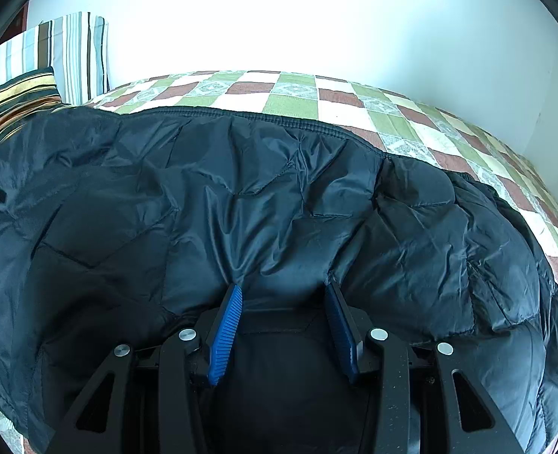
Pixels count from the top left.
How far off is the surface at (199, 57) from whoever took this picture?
63.1 cm
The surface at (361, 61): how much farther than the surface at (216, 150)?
40.1 cm
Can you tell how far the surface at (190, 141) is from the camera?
17.3 cm
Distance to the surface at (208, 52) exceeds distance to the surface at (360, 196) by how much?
45.1 cm
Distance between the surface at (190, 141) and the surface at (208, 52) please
72.7 cm
